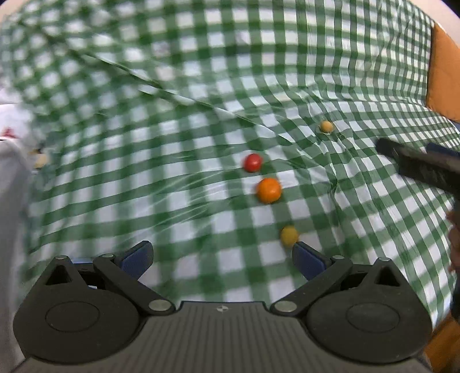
Input: Would a 0.061 meters slot accommodate the red fruit at column 253, row 162 widthwise? Answer in JSON.
Output: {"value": true}
Input: Which one is more in the foreground, the green checked cloth or the small yellow fruit at column 289, row 235? Answer in JSON.
Output: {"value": "small yellow fruit"}
Input: For this image, determine the depth of the red fruit at column 253, row 162. Report lengths in m. Answer in JSON.
Output: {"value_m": 0.347}
